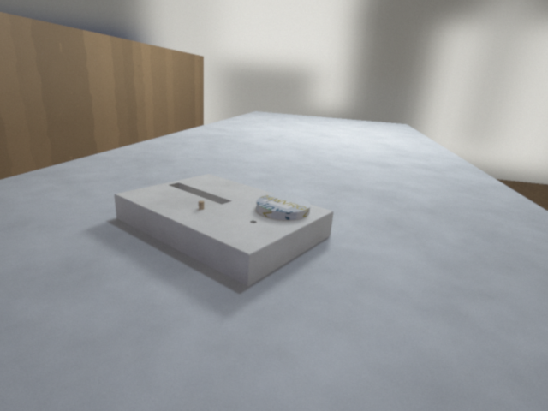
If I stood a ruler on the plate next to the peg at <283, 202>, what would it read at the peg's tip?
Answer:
0.6cm
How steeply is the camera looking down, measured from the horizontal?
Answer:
20°
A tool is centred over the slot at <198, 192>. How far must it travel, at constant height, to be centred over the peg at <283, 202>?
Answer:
8.3cm
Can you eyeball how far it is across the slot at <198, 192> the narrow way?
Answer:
1.3cm
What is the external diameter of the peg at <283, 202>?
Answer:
4.5cm
